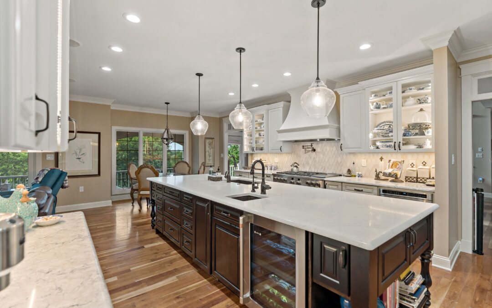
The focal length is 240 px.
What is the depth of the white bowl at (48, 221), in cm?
153.6
